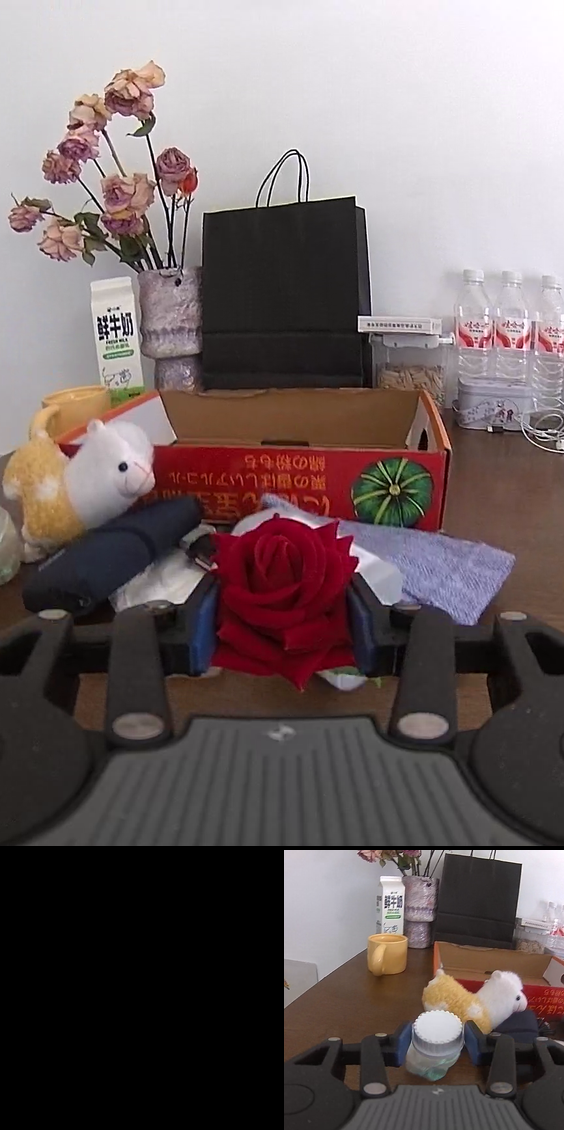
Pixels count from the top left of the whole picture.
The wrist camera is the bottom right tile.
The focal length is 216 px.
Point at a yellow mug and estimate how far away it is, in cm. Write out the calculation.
Position in the image: (387, 957)
Endpoints: (367, 954), (407, 954)
Apparent size = 407 − 367 = 40 px
Actual size ≈ 9.5 cm
Distance = focal length × actual size / apparent size = 216 × 9.5 / 40 = 51.3 cm
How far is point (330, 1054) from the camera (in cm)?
7.8
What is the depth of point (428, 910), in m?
0.676
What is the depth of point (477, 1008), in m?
0.259
